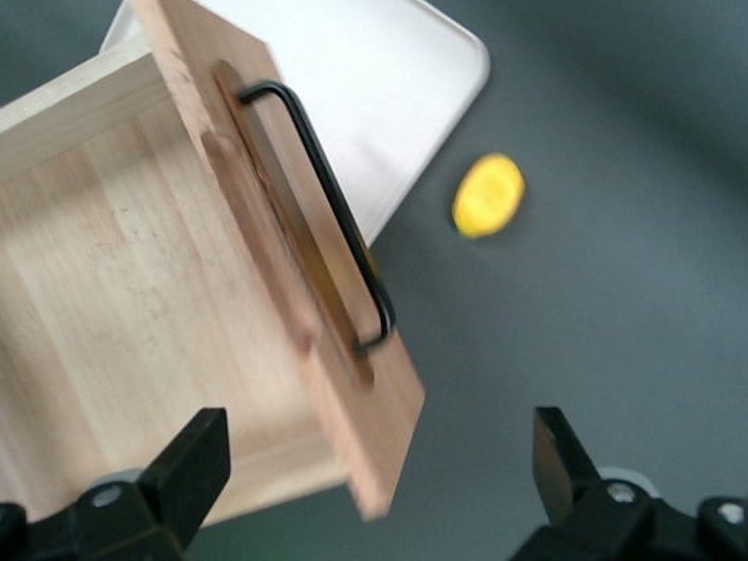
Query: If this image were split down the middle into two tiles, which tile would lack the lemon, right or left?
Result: left
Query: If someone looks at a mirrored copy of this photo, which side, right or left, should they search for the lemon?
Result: left
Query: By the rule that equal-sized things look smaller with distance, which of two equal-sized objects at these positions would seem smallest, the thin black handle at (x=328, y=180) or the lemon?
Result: the lemon
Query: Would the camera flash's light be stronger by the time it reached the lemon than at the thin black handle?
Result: no
